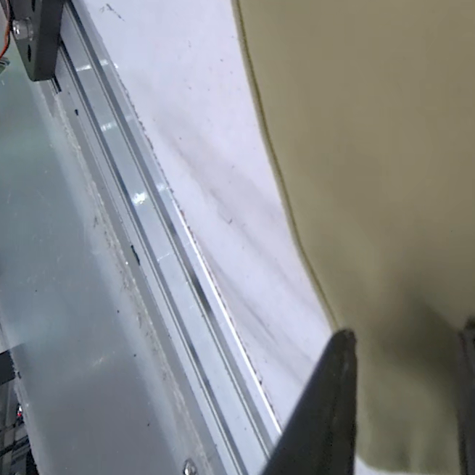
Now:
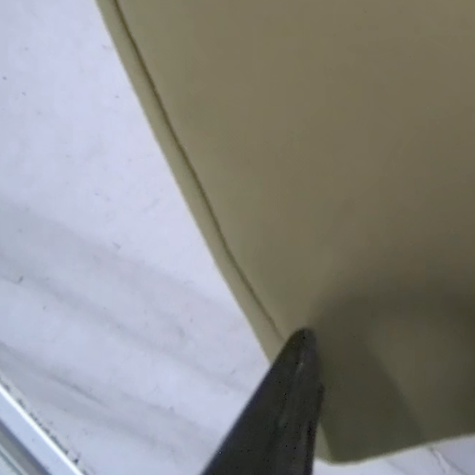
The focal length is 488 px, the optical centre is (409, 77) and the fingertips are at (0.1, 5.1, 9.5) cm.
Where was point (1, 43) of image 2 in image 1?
[217, 32]
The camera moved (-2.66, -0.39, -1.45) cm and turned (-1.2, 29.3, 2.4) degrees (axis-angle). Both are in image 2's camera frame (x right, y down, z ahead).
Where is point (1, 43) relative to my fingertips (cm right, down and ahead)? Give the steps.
Same point in image 1: (217, 32)
Lens distortion: small
Corrected for the turn = (217, 32) rotated by (1.2, -29.3, -2.4) degrees = (-194, 17)
Parallax in x = -194 − 1 = -195 px
Pixels from centre = -194 − 409 = -603 px
Depth = (focal length × move right − pixels from centre × move ahead) / parallax = (488 × (-2.66) − (-603) × (-1.45)) / (-195) = (-1298.08 − 874.35) / (-195) = -2172.43 / (-195) = 11.1 cm
Right of the camera = (x − centre x) × depth / focal length = (1 − 409) × 11.1 / 488 = -9.3 cm
Down from the camera = (y − centre y) × depth / focal length = (43 − 77) × 11.1 / 488 = -0.8 cm
Offset = (right, down, depth) − fingertips = (-9.3, -0.8, 11.1) − (0.1, 5.1, 9.5) = (-9.4, -5.9, 1.6) cm
Between the fingers? no
